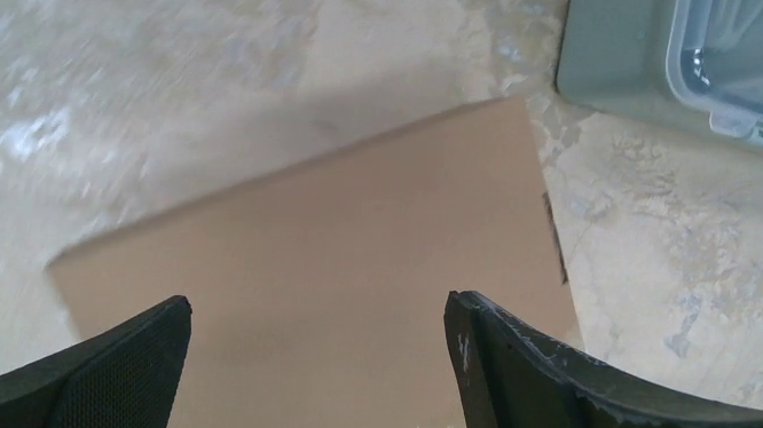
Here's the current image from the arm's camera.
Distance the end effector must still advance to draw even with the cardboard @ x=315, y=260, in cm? roughly 7.0 centimetres
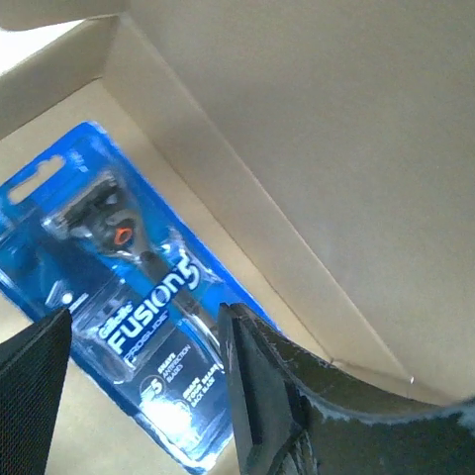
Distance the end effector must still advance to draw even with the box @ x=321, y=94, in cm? roughly 5.9 centimetres
